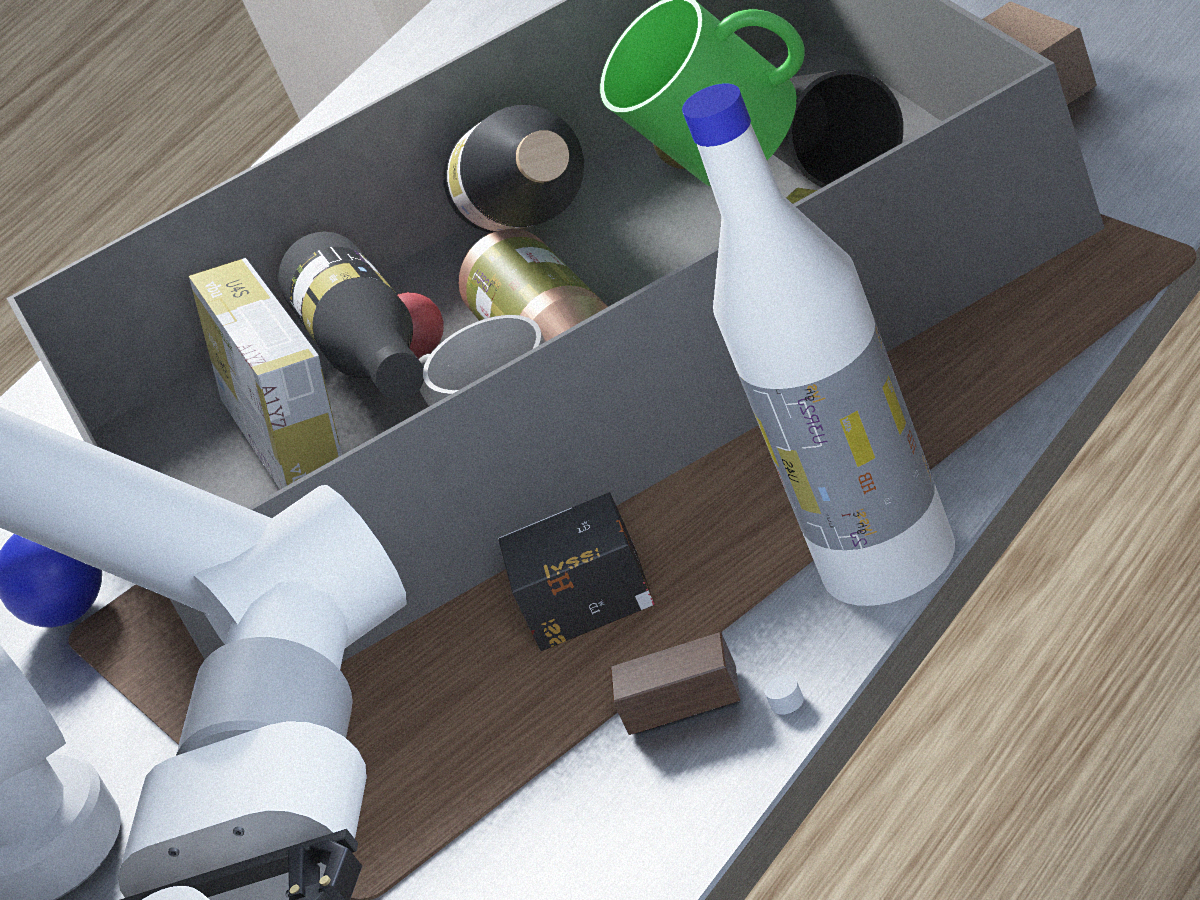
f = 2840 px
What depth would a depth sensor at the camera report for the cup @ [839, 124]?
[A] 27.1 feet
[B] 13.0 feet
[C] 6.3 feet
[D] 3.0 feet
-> [C]
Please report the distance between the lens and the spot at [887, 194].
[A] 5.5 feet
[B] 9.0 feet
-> [A]
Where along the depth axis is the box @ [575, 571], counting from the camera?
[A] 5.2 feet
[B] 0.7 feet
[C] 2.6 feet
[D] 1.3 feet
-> [A]
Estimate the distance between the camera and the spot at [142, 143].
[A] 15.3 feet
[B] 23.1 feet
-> [A]
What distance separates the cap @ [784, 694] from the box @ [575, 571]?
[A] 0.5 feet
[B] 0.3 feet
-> [A]
